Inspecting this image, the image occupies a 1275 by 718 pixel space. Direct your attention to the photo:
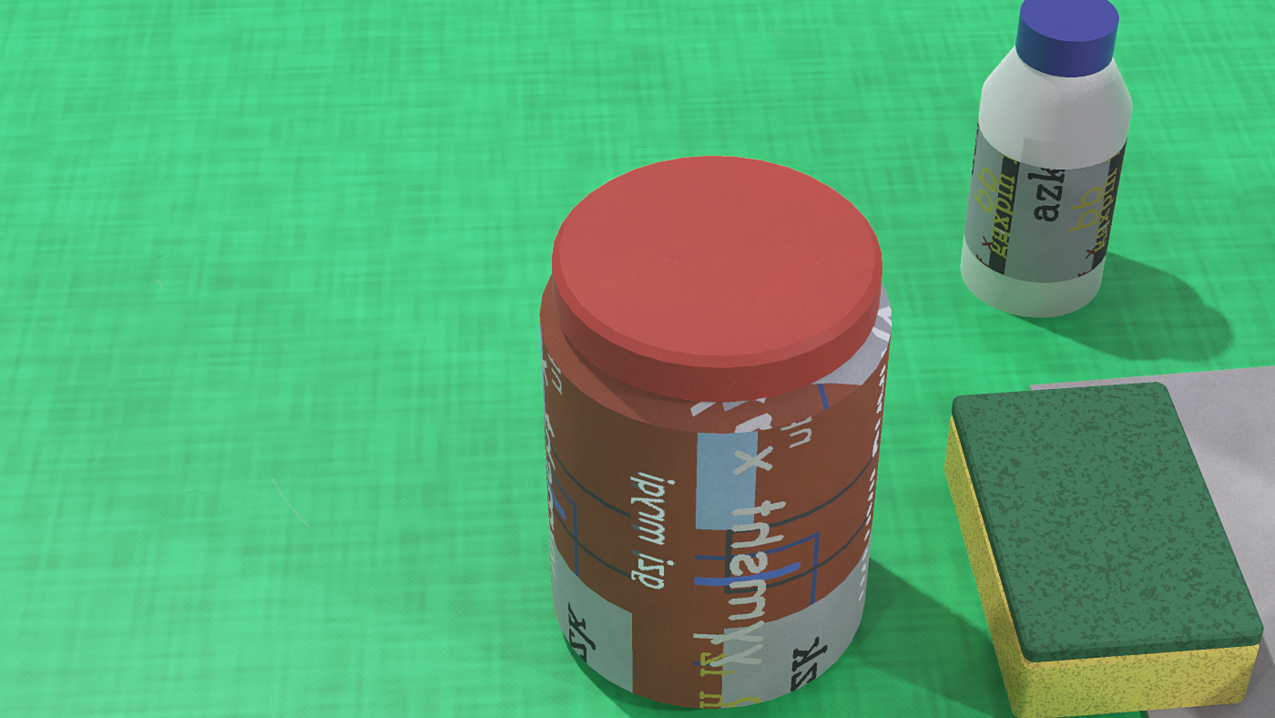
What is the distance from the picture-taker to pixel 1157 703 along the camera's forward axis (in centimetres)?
59.2

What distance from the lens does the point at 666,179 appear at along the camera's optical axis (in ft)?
1.850

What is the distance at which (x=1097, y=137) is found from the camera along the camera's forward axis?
67.4 centimetres

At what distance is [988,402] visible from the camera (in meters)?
0.642

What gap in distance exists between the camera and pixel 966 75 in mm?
823

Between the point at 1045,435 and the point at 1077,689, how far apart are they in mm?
81

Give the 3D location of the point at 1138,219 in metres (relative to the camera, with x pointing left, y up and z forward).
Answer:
(-0.174, 0.048, 0.758)

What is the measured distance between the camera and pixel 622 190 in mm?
560

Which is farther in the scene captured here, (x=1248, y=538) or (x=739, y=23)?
(x=739, y=23)

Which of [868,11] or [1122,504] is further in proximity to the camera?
[868,11]

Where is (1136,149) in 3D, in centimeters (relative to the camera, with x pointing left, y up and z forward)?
(-18.0, 7.5, 78.8)

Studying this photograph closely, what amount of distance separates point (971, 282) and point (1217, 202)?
10.3 centimetres

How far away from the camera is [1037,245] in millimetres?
700

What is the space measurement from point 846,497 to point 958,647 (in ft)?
0.268

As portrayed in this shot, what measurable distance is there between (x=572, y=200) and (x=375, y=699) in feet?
0.749

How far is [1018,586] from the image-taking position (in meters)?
0.589

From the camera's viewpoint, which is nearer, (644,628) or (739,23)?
(644,628)
